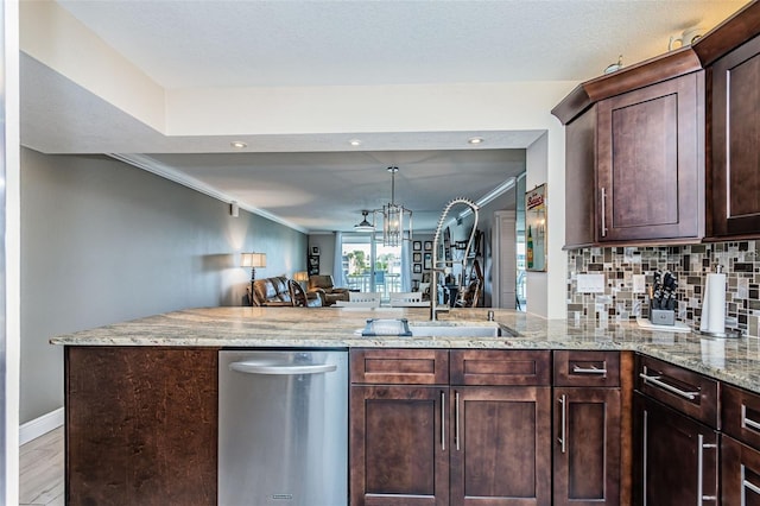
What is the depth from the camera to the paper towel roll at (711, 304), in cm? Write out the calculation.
Edges: (715, 273), (712, 335)
Physical span across the line of sight ≈ 29.0 cm
Apparent span = √((715 - 712)² + (335 - 273)²) = 62 px
Focal length ≈ 410 px
Distance = focal length × physical span / apparent span = 410 × 29.0 / 62 = 191.8 cm
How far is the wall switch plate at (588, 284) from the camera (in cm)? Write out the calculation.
Edges: (576, 283), (605, 283)
Physical span across the line of sight ≈ 17.3 cm
Apparent span = 605 - 576 = 29 px
Distance = focal length × physical span / apparent span = 410 × 17.3 / 29 = 244.6 cm
